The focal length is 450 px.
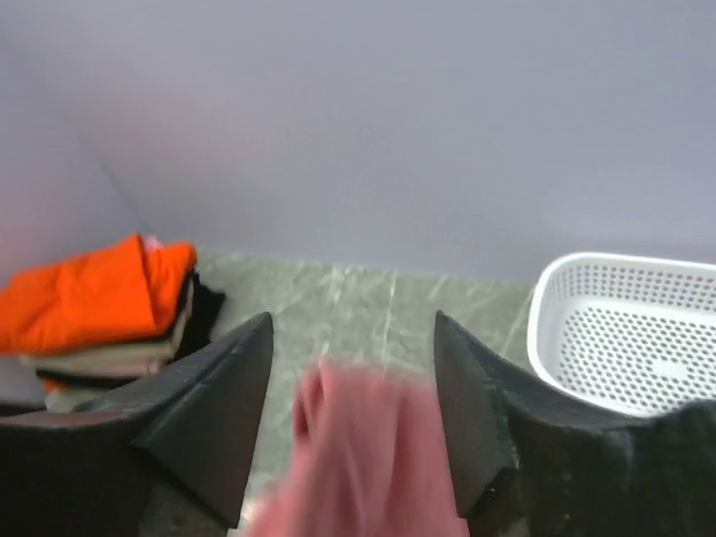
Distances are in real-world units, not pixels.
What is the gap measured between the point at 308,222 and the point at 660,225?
0.55 meters

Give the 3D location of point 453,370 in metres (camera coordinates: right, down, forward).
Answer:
(0.024, 0.025, 0.111)

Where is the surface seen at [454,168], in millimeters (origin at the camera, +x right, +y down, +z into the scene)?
(136, -141, 633)

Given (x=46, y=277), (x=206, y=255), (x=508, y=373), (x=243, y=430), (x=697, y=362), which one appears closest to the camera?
(x=508, y=373)

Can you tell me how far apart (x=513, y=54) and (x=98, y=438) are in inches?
21.72

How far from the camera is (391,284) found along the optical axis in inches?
31.66

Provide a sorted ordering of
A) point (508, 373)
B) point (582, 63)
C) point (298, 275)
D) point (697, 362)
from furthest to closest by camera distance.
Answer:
point (298, 275) → point (697, 362) → point (582, 63) → point (508, 373)

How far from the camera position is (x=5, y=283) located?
0.76 m

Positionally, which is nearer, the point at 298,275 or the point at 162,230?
the point at 298,275

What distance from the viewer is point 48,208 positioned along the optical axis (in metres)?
0.82

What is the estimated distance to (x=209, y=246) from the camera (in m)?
0.99

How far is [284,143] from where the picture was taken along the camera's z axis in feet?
2.31

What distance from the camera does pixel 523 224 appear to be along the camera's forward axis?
666mm

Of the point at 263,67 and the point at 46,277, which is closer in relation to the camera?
the point at 263,67

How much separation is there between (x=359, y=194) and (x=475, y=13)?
0.32m

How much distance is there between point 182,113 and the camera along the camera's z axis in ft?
2.39

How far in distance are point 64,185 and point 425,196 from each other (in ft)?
2.19

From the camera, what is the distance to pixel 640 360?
60.3cm

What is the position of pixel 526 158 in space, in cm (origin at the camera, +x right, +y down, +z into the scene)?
(22.1, -14.4, 58.3)

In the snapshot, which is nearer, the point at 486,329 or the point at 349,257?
the point at 486,329

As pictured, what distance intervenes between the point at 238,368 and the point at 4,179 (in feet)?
2.83

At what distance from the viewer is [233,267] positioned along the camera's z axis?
0.94m
